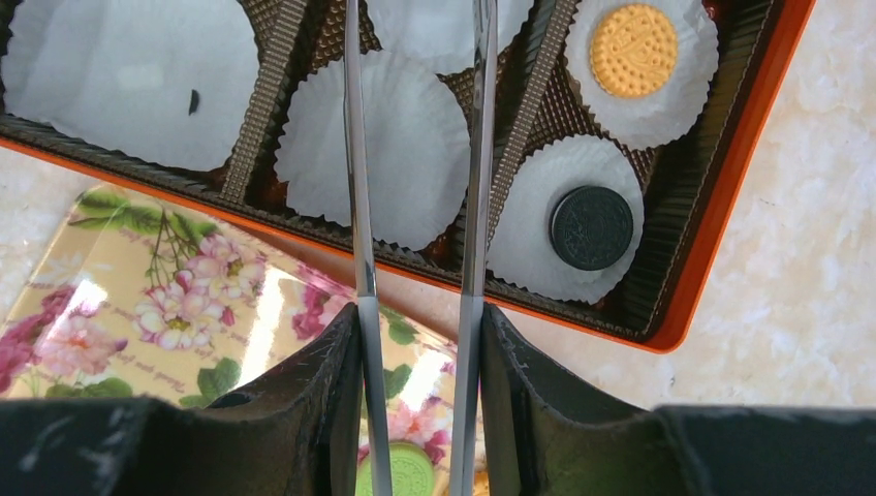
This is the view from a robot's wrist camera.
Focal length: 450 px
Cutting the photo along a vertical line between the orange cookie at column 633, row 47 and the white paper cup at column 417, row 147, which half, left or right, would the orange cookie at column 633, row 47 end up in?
right
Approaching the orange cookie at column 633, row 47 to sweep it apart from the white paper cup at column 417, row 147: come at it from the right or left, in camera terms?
left
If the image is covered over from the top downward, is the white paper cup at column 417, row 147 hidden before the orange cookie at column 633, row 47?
no
